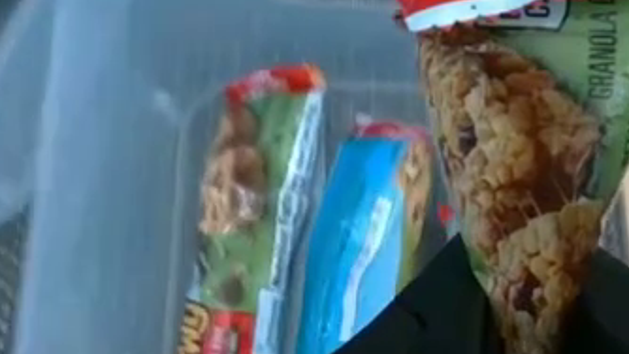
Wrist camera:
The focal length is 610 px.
The real-world distance between the green-red granola bar @ 547,121 and the point at 586,81 is approximately 0.6cm.
The depth of the blue bar @ 360,241 exceeds that of the green-red granola bar @ 547,121 by 12.4cm.
In camera coordinates, the point at 343,317 has a depth of 18.2cm.
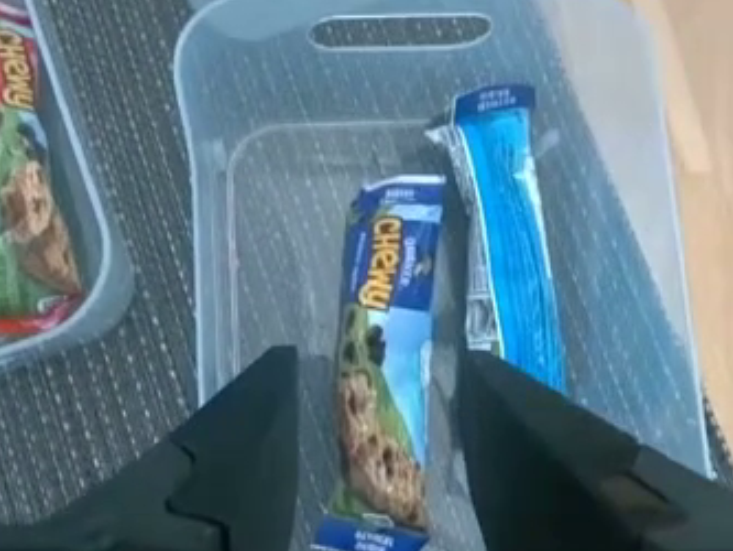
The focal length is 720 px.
The real-world distance between the point at 263,366 and the blue-bar tub @ 646,168 is approximately 23.7cm.
The depth of the blue-bar tub @ 646,168 exceeds that of the point at 425,444 by 5.3cm.
In camera coordinates, the point at 119,135 has a depth of 26.8cm.
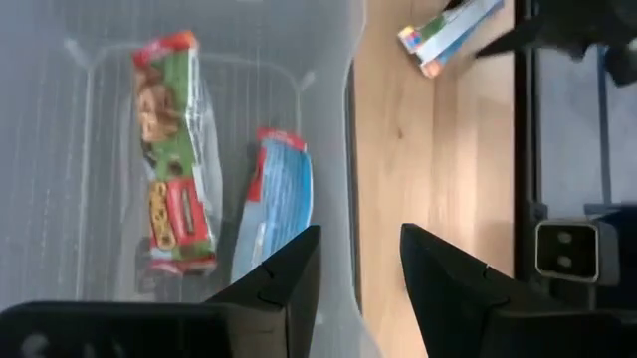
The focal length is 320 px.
The real-world distance between the point at 332,34 and the green-red bar @ 170,158 is approximately 15.0cm.
The depth of the point at 332,34 exceeds that of the point at 93,178 by 6.6cm.
In camera coordinates, the blue bar @ 279,199 has a depth of 17.6cm.
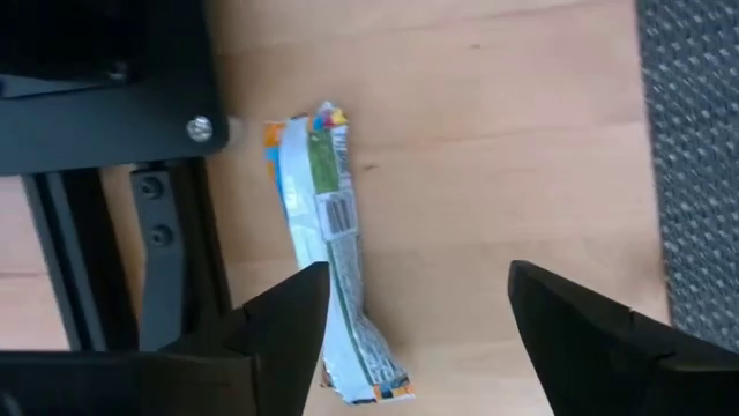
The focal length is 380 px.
The real-world distance between the point at 408,205 and the green-red bar @ 334,250 is approximately 4.0cm.
In camera coordinates, the green-red bar @ 334,250 has a depth of 15.4cm.
